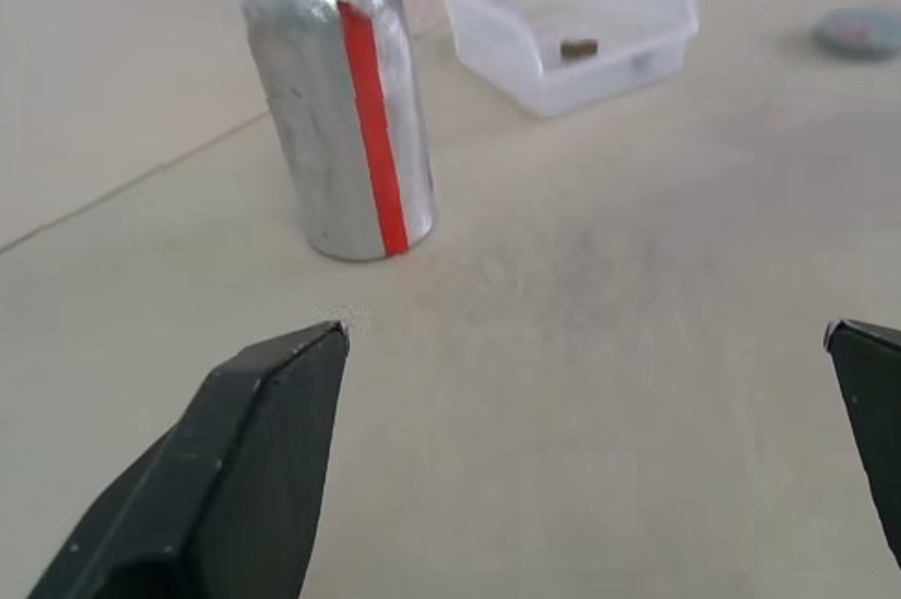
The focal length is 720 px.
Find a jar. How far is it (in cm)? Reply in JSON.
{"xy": [337, 85], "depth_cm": 25.0}
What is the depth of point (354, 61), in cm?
24.6
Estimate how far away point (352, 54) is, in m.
0.245
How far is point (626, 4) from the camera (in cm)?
42.9
